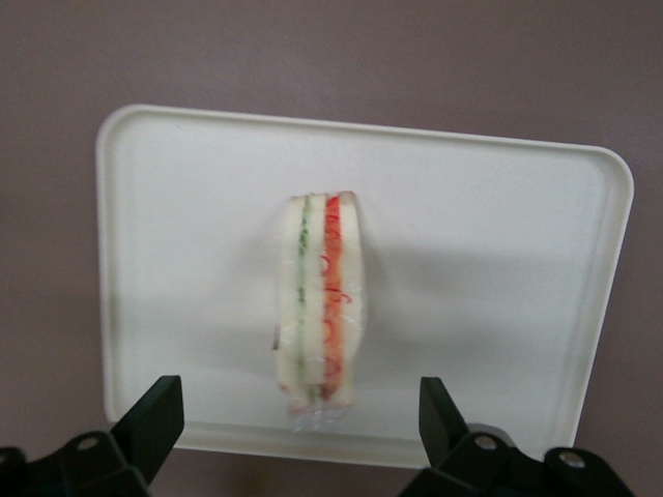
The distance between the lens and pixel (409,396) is 32.6 centimetres.
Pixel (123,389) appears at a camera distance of 32.9 centimetres.
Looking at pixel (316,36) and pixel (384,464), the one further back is pixel (384,464).
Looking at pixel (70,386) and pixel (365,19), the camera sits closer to pixel (365,19).
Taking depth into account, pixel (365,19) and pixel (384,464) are 34.6 centimetres apart.
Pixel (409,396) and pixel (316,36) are 28.0 centimetres apart.
